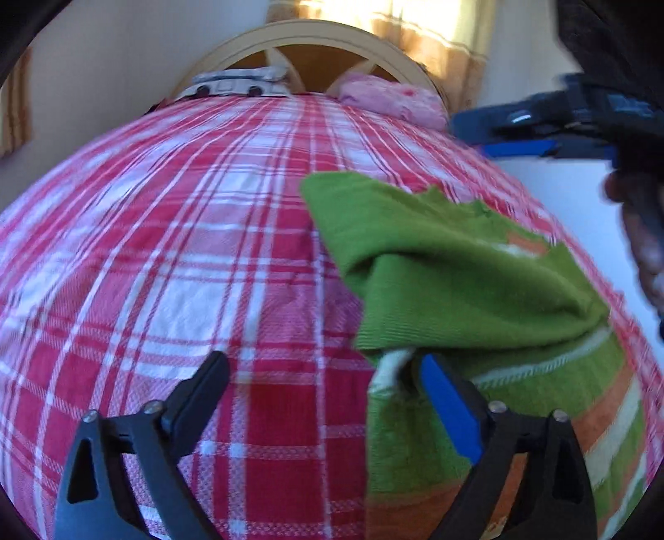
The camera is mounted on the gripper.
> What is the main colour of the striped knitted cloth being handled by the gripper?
Green
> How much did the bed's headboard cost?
Can't tell from the photo
> The point at (432, 344) and the point at (450, 196): which is further from the camera?
The point at (450, 196)
> Compared to the bed at (174, 258), how much farther from the lens is the point at (231, 150), in centimetres? No need to be exact.
15 cm
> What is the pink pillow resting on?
The pink pillow is on the bed, near the headboard.
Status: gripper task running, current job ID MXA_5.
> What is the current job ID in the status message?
The current job ID is MXA_5.
